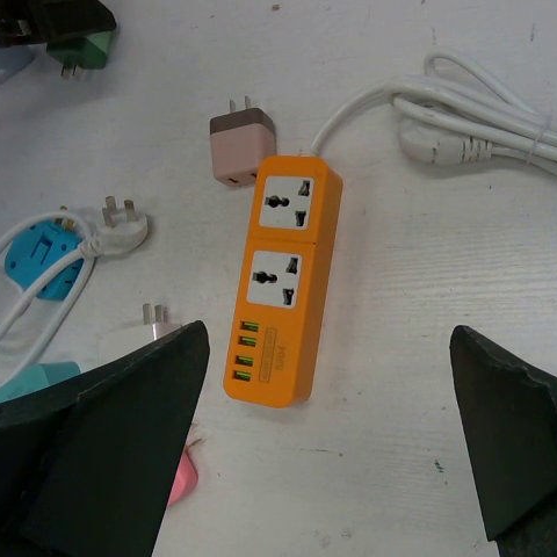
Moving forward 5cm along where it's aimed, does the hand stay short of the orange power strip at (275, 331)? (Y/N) Y
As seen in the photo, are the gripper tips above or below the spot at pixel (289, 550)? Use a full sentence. The gripper tips appear above the spot at pixel (289, 550) in the photo.
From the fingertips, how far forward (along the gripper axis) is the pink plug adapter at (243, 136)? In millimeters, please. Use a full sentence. Ignoring sideways offset, the pink plug adapter at (243, 136) is ahead of the fingertips along the tool axis by 192mm.
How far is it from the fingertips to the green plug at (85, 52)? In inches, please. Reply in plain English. Straight-line range from the fingertips to the green plug at (85, 52): 14.5in.
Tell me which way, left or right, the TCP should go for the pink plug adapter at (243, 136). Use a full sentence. To center on the pink plug adapter at (243, 136), the arm must translate left.
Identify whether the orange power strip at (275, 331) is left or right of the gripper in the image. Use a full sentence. The side of the gripper that the orange power strip at (275, 331) is on is the left.
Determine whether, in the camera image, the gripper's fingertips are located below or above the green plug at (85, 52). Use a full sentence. The gripper's fingertips appear below the green plug at (85, 52) in the camera image.
